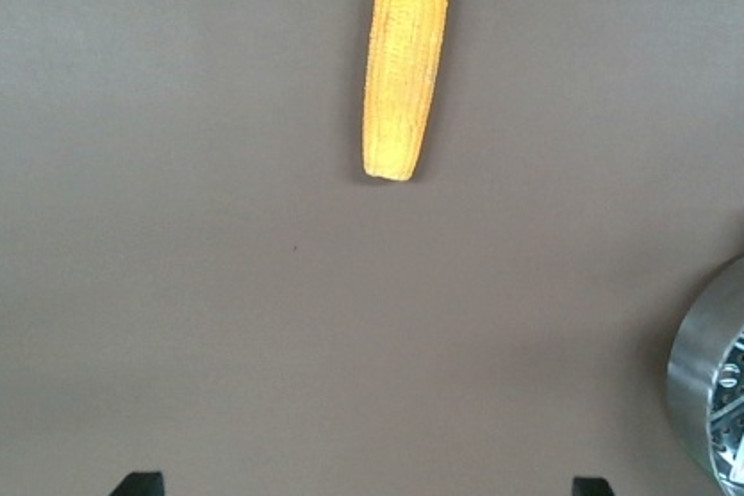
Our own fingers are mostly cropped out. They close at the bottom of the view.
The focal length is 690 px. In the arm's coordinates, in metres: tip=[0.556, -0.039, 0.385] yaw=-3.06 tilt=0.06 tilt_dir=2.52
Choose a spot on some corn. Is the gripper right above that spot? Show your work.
Corn: at (409, 11)
Going straight down, the gripper lands at: (380, 242)
Gap right in the image ~ 0.023 m
Gap up in the image ~ 0.169 m
Image right, in the arm's axes = (cos(yaw), sin(yaw)) = (cos(-3.06), sin(-3.06)) = (-0.997, -0.082)
Image up, in the arm's axes = (-sin(yaw), cos(yaw)) = (0.082, -0.997)
Move = gap right * image right + gap up * image up = 0.023 * (-0.997, -0.082) + 0.169 * (0.082, -0.997) = (-0.009, -0.170) m
New position = tip + move = (0.556, -0.039) + (-0.009, -0.170) = (0.547, -0.209) m
Length of the move = sqrt((-0.009)**2 + (-0.170)**2) = 0.170 m
Lined up (within 0.02 m)? 0.170 >= 0.02, so no
